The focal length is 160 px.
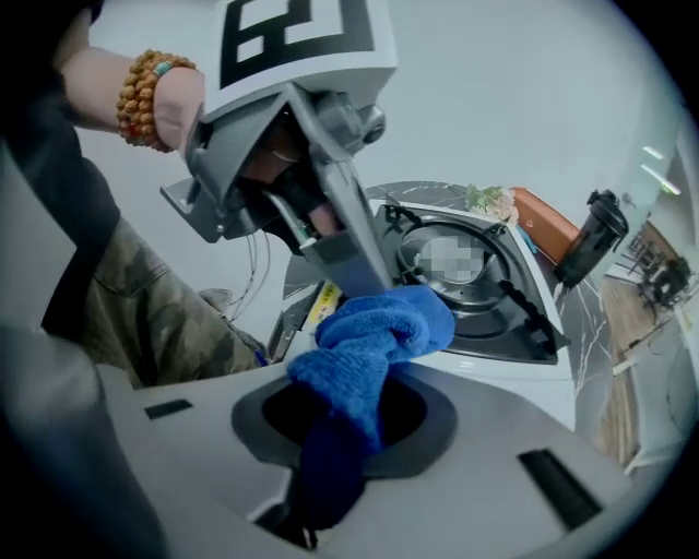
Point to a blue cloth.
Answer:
(376,339)

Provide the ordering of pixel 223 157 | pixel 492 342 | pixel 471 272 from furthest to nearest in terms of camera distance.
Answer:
pixel 471 272, pixel 492 342, pixel 223 157

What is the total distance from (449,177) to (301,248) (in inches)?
29.07

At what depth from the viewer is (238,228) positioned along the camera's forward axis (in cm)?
8.6

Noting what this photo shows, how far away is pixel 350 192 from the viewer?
0.069m

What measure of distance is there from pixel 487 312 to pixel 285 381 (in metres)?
0.160

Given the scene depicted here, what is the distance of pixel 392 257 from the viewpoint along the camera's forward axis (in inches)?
6.95

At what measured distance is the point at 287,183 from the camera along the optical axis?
64 mm

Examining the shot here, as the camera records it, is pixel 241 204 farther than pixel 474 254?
No

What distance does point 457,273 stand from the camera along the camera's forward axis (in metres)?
0.153

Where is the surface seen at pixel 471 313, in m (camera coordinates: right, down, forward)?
(0.104, 0.032, 0.121)

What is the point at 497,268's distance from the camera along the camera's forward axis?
0.484 ft

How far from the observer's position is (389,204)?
24.9cm

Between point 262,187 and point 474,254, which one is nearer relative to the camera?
point 262,187

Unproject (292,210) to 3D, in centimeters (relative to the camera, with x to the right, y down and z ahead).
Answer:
(-2.7, -3.2, 7.3)

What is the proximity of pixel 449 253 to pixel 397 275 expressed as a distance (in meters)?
0.079

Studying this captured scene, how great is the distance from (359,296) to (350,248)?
0.037m

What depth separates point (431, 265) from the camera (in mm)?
160
